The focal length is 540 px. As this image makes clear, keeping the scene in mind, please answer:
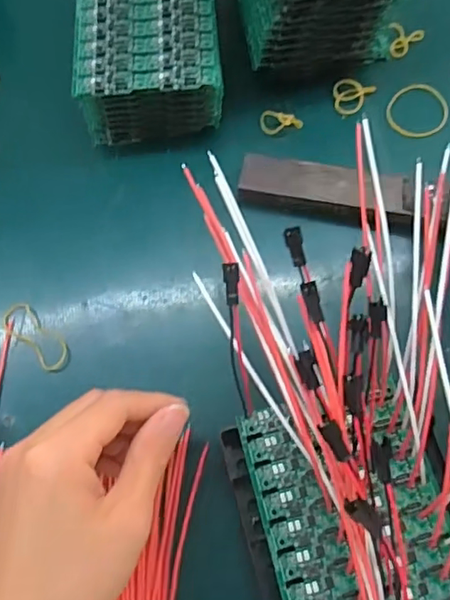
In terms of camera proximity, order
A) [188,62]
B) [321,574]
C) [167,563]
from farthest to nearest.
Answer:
[188,62] → [167,563] → [321,574]

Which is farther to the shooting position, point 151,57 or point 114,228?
point 114,228

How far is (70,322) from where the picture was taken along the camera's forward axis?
346mm

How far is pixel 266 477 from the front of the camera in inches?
11.40

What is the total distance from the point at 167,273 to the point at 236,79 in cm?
16.2

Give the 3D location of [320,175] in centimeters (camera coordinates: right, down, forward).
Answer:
(6.2, -8.1, 34.7)

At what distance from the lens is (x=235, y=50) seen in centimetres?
40.6

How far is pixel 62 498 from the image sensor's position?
0.710 feet

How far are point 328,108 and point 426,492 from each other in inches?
10.19

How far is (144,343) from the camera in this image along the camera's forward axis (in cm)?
34.2

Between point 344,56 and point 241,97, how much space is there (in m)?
0.078

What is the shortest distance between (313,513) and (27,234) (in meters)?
0.251

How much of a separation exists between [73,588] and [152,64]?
28.5 cm

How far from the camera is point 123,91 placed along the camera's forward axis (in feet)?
1.082

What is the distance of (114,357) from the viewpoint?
0.339 meters

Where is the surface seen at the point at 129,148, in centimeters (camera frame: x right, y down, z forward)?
(-6.9, -10.9, 38.4)

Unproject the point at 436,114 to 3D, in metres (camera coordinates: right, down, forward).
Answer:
(0.151, -0.133, 0.379)

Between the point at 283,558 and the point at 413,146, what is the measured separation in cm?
27.3

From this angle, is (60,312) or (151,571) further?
(60,312)

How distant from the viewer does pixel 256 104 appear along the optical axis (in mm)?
388

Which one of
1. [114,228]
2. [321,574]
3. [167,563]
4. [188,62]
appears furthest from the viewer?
[114,228]

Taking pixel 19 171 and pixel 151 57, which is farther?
pixel 19 171

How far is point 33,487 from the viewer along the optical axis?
21.6cm
